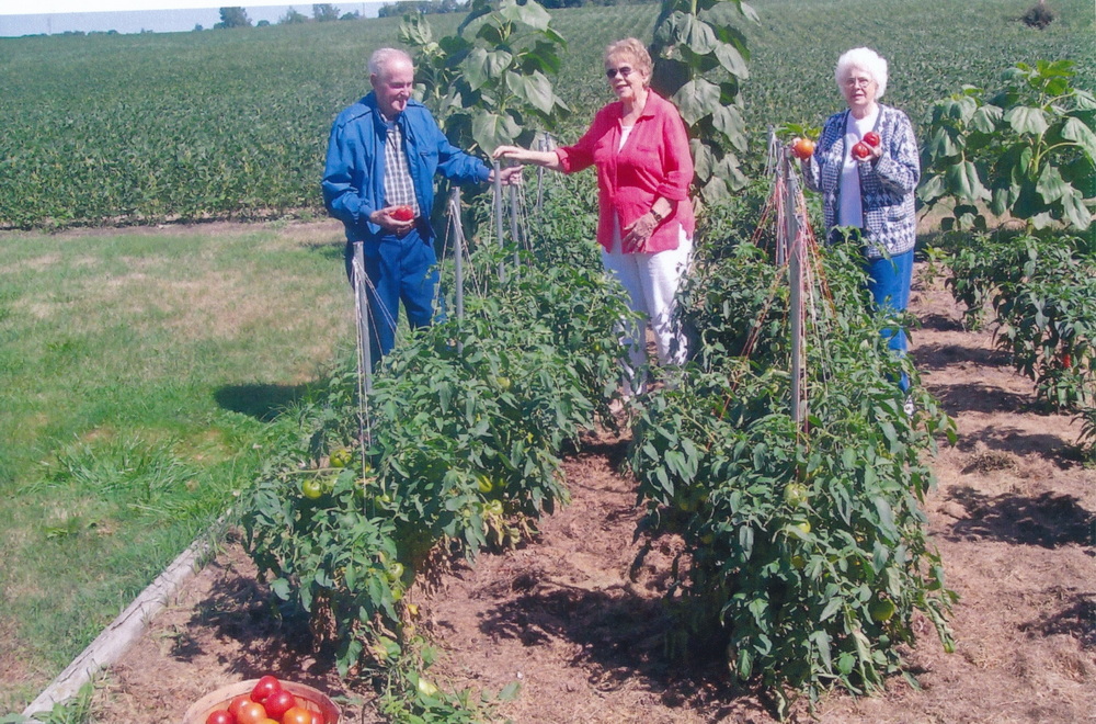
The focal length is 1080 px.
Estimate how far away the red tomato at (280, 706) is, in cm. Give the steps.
Edge pixels: (290, 692), (266, 717)
Actual size ~ 9.3 cm
Size in the image = sqrt((290 - 266)**2 + (717 - 692)**2) = 35 px
Depth = focal length * actual size / size in the image = 1080 * 9.3 / 35 = 287.0 cm
